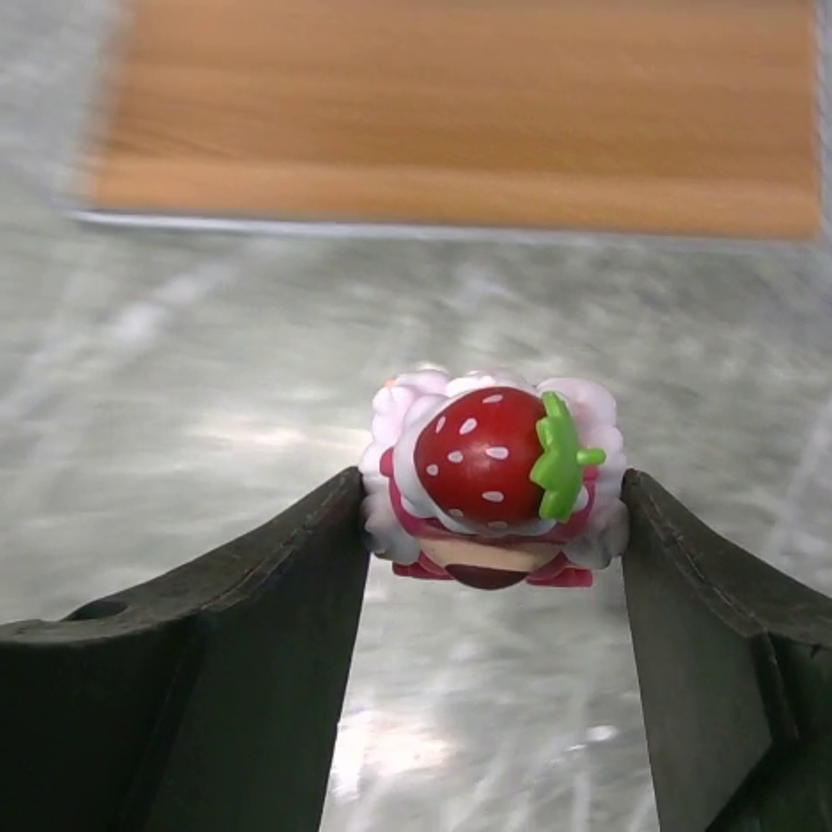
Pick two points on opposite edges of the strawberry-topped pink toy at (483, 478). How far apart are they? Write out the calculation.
Physical size ≈ 5.0 cm
Edges: (364, 478), (621, 478)
Size in pixels = 621 − 364 = 257 px
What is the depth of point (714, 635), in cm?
7.5
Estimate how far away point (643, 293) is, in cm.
26.9
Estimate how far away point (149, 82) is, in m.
0.284
